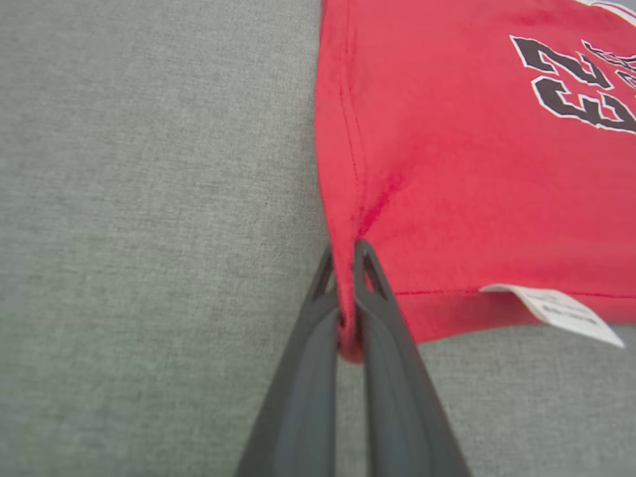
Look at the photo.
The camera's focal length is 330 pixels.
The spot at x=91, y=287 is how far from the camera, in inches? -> about 4.9 inches
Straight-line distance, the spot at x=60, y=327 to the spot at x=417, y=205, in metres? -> about 0.142 metres
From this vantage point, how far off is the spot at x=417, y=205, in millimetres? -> about 143 millimetres
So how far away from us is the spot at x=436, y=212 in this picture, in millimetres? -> about 143 millimetres
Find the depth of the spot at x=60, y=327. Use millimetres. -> about 118 millimetres
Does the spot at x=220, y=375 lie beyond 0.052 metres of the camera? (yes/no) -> yes
